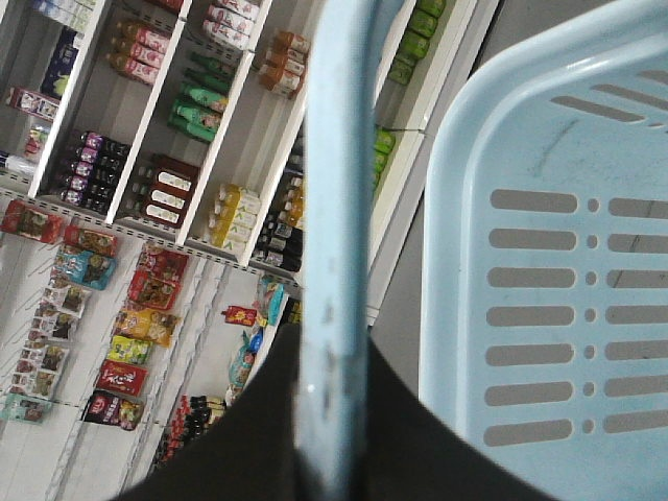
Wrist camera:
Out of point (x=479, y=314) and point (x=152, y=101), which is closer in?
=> Should be point (x=479, y=314).
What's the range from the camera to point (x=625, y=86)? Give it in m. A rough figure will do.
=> I'd say 0.20 meters.
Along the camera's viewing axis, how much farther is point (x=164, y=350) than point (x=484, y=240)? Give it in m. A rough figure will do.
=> Point (x=164, y=350) sits 2.32 meters further back.
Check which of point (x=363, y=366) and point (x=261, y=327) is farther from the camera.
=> The farther one is point (x=261, y=327).
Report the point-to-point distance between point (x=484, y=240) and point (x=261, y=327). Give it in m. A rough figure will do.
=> 2.31 meters or so.
